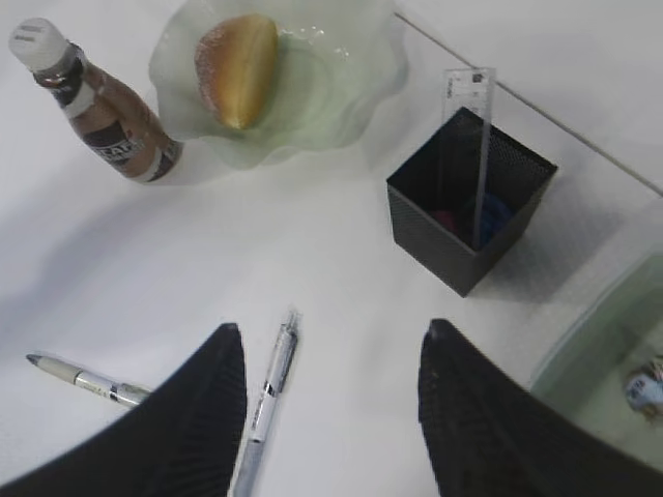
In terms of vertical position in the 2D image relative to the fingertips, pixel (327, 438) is further down.
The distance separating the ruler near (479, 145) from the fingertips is 248mm.
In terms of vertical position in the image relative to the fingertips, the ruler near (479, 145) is further up.
